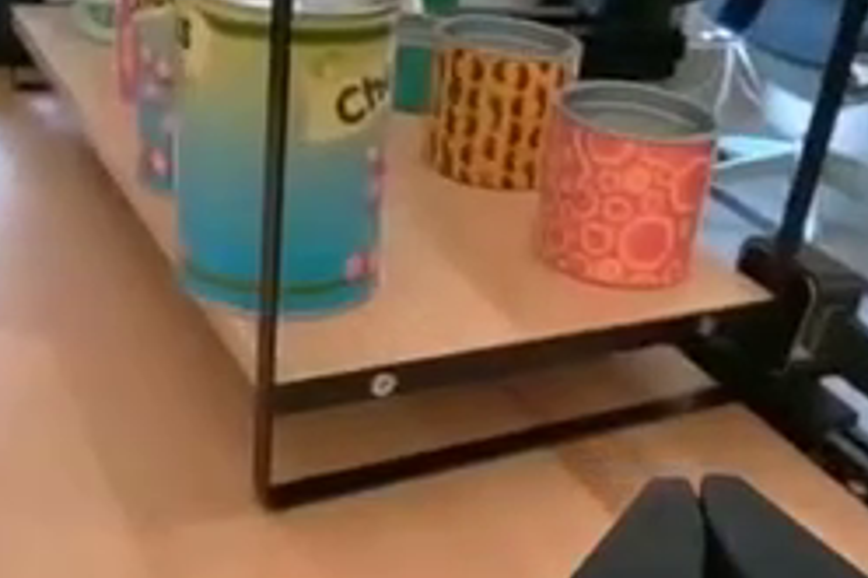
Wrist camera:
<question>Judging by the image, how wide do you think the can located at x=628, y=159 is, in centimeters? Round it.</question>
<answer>6 cm</answer>
